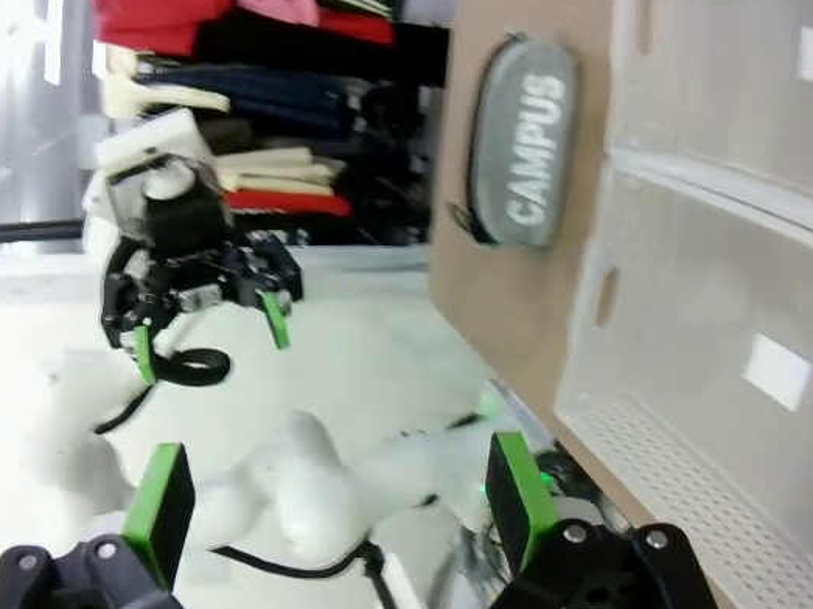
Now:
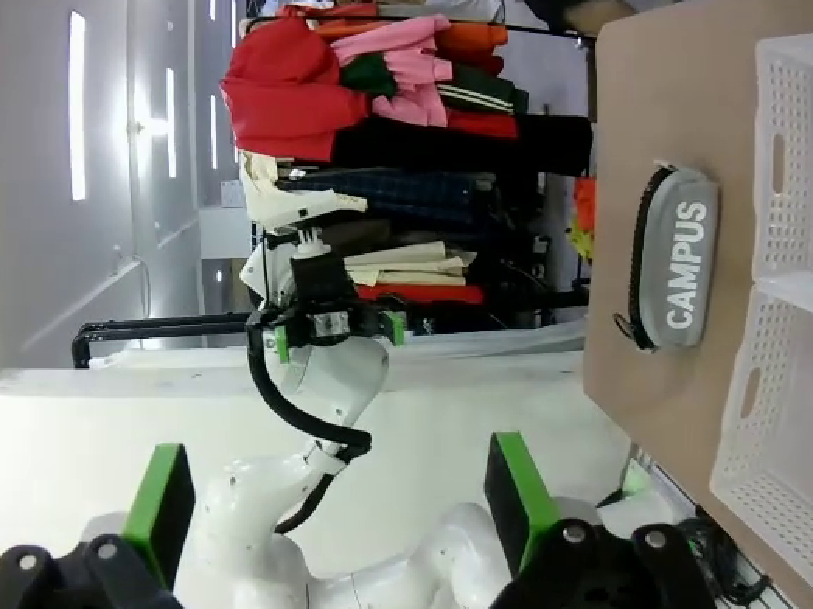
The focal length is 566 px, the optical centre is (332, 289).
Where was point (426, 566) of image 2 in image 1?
[251, 482]
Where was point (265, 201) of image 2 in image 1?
[121, 96]
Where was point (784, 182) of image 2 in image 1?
[650, 43]
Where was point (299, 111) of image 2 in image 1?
[161, 2]
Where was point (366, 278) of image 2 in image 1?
[224, 182]
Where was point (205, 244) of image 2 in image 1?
[83, 153]
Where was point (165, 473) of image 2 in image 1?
on the gripper
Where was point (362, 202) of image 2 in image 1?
[224, 101]
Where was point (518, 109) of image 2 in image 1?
[396, 14]
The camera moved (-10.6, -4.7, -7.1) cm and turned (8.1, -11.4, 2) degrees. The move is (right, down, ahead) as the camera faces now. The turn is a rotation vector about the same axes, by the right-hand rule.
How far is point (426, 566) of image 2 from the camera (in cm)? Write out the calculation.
In image 1: (251, 482)
Lens distortion: too large to triangulate
Depth ~ 77.0 cm
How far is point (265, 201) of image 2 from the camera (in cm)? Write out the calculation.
In image 1: (121, 96)
Lens distortion: too large to triangulate
Depth ~ 178.8 cm
